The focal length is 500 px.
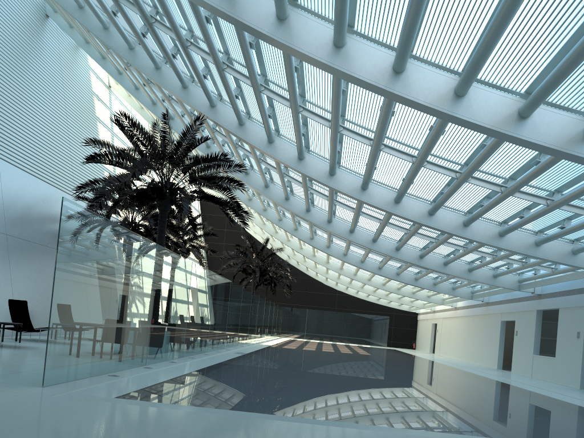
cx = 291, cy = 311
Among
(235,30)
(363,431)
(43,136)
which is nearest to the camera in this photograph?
(363,431)

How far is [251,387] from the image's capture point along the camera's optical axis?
30.0ft

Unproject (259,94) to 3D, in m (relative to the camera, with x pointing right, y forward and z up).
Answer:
(-0.71, 10.81, 4.71)

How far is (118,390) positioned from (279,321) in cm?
3432

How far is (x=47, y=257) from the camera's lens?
18.2 m

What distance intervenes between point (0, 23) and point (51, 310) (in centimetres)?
1587

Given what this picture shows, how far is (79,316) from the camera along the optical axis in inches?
301

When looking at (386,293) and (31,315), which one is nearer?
(31,315)

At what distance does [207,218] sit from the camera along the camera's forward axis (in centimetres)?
4519

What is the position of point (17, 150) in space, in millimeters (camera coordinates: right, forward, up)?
(-9529, 17254, 5576)

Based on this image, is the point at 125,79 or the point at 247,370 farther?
the point at 125,79

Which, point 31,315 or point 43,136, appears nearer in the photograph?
point 31,315

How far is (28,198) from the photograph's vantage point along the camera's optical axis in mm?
17510

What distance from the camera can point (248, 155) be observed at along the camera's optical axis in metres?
16.8

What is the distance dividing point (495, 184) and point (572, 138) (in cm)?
323

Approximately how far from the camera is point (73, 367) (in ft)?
25.0

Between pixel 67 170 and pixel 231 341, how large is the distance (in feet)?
32.3

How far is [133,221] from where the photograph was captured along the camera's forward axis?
65.8 feet

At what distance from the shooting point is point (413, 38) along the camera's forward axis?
6409 millimetres

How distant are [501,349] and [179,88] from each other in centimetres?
1766

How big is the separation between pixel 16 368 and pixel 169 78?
9.30m

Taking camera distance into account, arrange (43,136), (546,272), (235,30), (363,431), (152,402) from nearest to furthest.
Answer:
(363,431) < (152,402) < (235,30) < (546,272) < (43,136)

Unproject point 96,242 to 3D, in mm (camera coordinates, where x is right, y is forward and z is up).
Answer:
(-3139, 7991, 1107)
